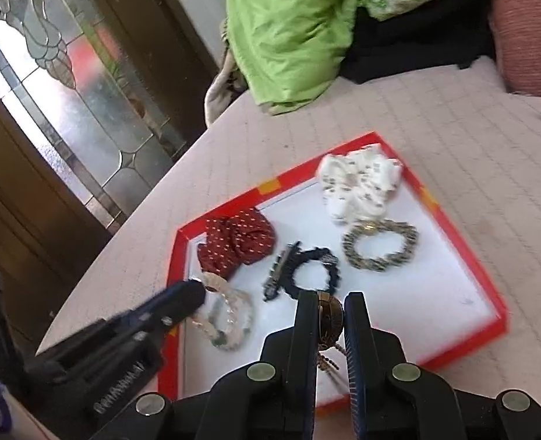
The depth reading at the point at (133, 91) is 925 mm.
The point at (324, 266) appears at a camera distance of 300 mm.
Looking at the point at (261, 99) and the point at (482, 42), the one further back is the point at (261, 99).
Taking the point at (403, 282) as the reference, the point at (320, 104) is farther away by 270 mm.
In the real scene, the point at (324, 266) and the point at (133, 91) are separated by 864 mm, point to point.
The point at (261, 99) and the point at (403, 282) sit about 417 mm from each other.
